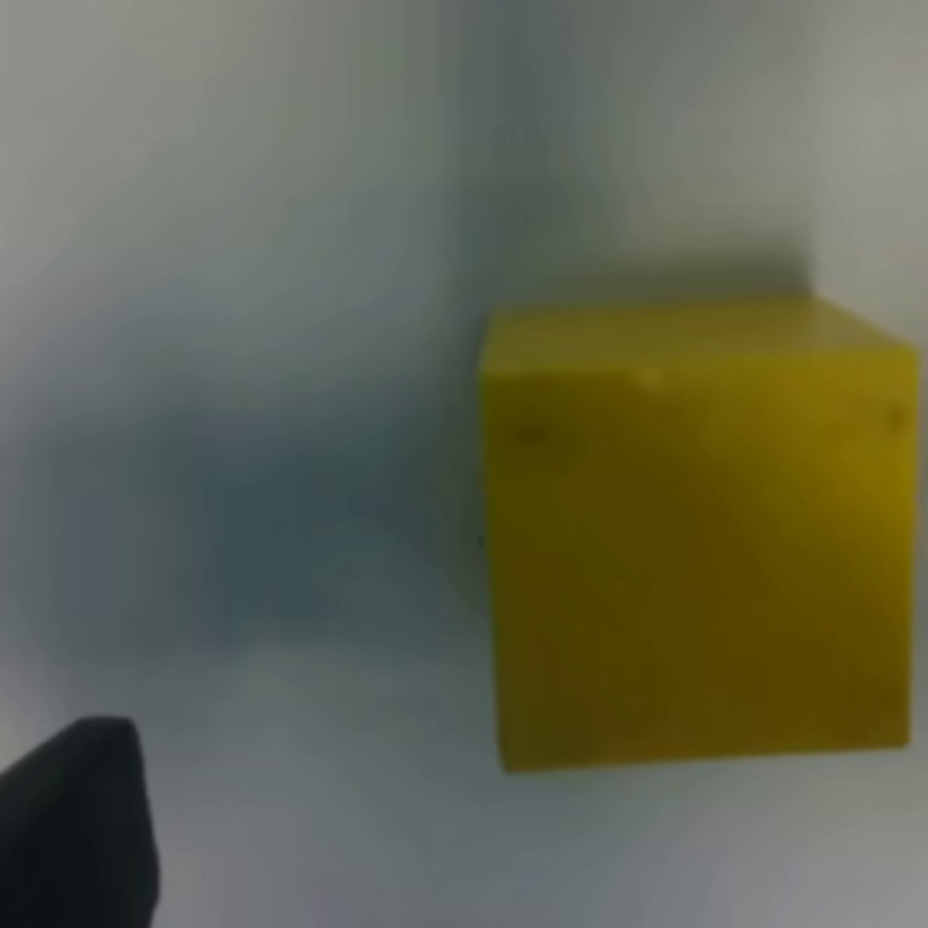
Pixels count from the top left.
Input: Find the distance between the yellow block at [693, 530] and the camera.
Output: It's about 112 mm away.
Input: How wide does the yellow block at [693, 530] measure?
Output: Just about 41 mm.
